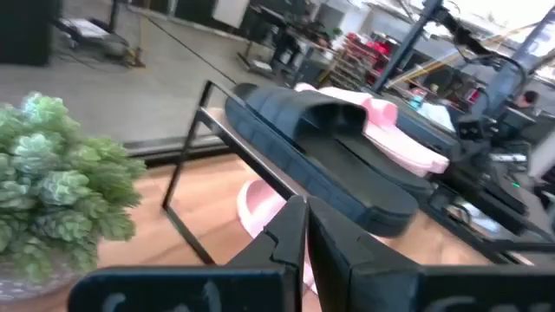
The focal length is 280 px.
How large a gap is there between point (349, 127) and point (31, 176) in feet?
1.089

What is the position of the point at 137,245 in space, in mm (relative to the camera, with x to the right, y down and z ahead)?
(-159, 96, 311)

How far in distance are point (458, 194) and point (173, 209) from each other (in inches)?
26.15

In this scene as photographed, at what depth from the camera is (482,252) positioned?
631 mm

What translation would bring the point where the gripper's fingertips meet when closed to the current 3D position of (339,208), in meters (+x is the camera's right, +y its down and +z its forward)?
(0.040, 0.022, 0.127)

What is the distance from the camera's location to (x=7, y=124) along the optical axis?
184mm

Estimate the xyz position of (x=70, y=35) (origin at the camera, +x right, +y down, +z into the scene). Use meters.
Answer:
(-1.912, -1.137, 2.536)

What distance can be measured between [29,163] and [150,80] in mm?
2908

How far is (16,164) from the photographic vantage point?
172 millimetres

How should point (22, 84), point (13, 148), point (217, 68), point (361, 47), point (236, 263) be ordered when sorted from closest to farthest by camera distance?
point (236, 263) → point (13, 148) → point (22, 84) → point (361, 47) → point (217, 68)

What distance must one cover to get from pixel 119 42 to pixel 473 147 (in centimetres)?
324.6

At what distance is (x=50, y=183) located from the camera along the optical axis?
172 millimetres

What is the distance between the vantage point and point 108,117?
197.3cm

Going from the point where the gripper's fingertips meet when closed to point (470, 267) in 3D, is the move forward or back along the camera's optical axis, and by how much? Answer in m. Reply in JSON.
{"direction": "back", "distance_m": 0.074}

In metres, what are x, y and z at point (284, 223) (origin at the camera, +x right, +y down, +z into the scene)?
(0.001, 0.018, 0.080)

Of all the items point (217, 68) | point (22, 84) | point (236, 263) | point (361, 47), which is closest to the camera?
point (236, 263)

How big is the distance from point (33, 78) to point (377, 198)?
2607mm

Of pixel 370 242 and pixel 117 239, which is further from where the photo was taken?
pixel 117 239

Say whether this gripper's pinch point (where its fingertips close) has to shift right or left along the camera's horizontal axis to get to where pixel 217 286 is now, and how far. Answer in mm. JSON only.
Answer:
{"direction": "left", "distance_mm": 18}

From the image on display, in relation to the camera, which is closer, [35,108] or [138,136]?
[35,108]

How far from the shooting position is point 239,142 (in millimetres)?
282

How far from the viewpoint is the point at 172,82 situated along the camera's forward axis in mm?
2895

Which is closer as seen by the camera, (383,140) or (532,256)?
(383,140)

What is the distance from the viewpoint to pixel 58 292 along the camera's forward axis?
244mm

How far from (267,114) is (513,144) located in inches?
21.29

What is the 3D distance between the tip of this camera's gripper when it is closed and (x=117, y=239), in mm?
174

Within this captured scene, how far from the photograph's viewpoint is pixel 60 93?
196.7 cm
